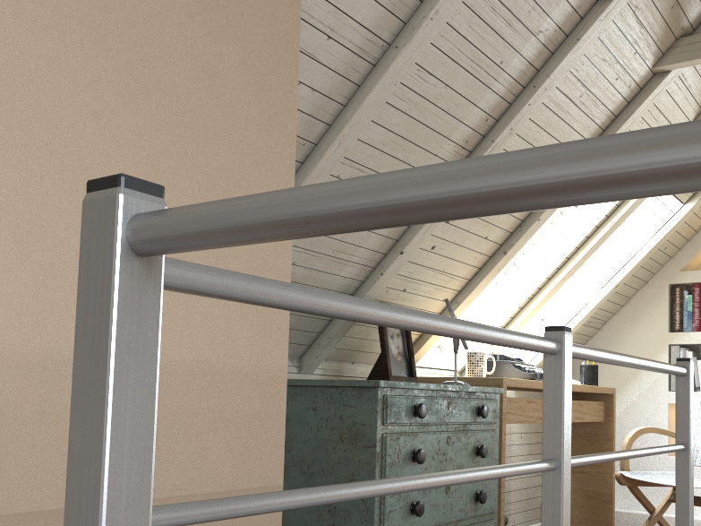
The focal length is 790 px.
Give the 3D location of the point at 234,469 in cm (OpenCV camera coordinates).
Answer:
(-20, 36, 135)

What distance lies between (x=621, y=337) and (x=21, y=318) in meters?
3.87

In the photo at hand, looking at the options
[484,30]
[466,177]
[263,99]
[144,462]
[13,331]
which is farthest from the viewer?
[484,30]

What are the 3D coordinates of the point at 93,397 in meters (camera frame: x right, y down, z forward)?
(-0.13, 0.07, 0.41)

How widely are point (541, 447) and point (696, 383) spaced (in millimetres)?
919

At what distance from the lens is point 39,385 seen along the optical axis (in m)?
1.08

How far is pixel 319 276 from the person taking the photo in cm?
249

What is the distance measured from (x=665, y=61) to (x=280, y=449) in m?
2.04

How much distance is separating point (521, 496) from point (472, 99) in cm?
263

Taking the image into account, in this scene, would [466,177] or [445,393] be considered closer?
[466,177]

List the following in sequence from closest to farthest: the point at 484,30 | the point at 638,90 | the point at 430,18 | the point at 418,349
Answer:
the point at 430,18
the point at 484,30
the point at 638,90
the point at 418,349

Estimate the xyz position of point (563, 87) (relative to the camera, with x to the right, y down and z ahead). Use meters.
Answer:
(0.68, -0.55, 2.54)

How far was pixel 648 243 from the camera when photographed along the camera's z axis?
3.90 meters

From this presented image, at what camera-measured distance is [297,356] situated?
2757 mm

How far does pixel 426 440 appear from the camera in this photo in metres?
2.33

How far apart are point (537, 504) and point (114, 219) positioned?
14.3 ft

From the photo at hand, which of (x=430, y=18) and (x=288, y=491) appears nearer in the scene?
(x=288, y=491)

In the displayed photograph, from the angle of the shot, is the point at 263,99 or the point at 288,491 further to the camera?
the point at 263,99

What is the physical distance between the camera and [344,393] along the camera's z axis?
2235mm

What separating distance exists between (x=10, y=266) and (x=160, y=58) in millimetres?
436

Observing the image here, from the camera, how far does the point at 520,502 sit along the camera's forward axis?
13.7 feet

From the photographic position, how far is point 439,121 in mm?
2299

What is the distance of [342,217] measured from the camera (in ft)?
1.11
